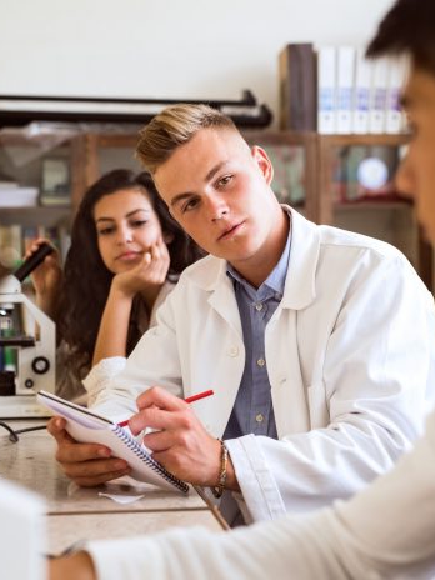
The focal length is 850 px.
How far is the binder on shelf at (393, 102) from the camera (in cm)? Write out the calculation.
Edges: (395, 60), (395, 134)
Real size ≈ 34.8 cm
Size in pixels = 134 - 60 = 74 px
Depth = focal length · real size / size in pixels = 850 · 34.8 / 74 = 399.7 cm
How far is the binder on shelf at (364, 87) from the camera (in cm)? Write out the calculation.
Edges: (362, 54), (358, 133)
Real size ≈ 37.0 cm
Size in pixels = √((362 - 358)² + (133 - 54)²) = 79 px
Depth = focal length · real size / size in pixels = 850 · 37.0 / 79 = 398.1 cm
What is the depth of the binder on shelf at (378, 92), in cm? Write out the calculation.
Edges: (381, 59), (376, 134)
Real size ≈ 35.0 cm
Size in pixels = √((381 - 376)² + (134 - 59)²) = 75 px
Depth = focal length · real size / size in pixels = 850 · 35.0 / 75 = 396.7 cm
